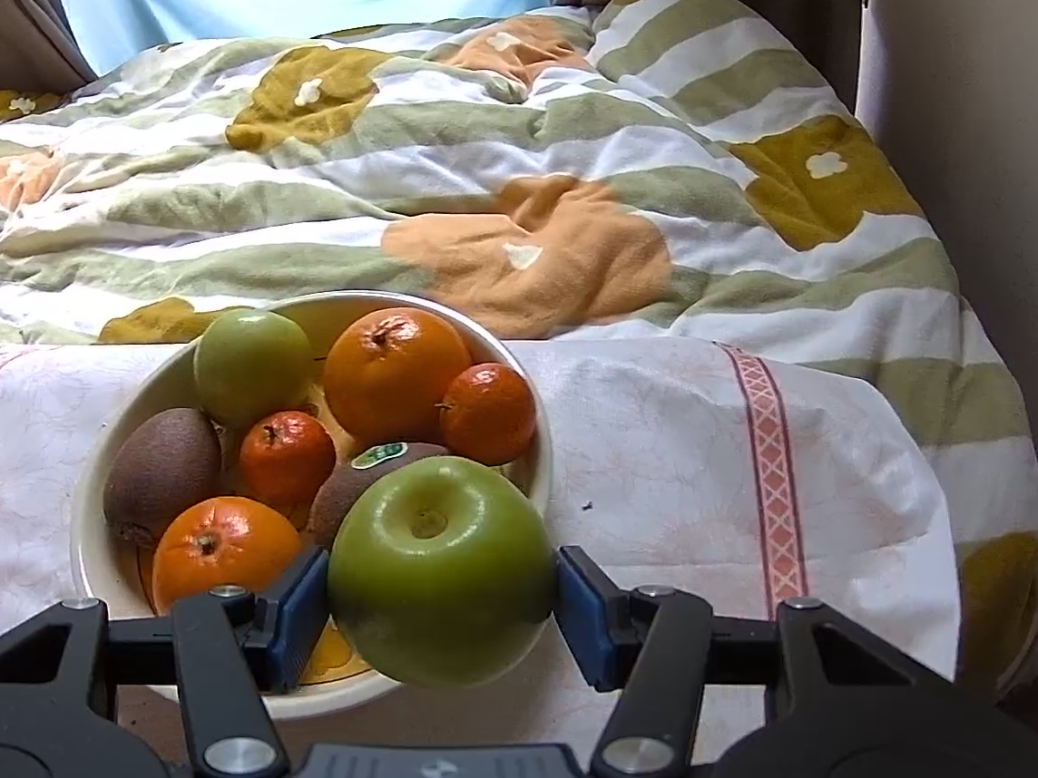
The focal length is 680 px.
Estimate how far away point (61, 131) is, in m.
1.084
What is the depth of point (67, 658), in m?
0.071
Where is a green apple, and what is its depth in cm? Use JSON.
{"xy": [438, 580], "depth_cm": 11.7}
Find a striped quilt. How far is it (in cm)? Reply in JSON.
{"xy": [635, 167], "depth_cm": 66.4}
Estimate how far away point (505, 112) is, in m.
0.747
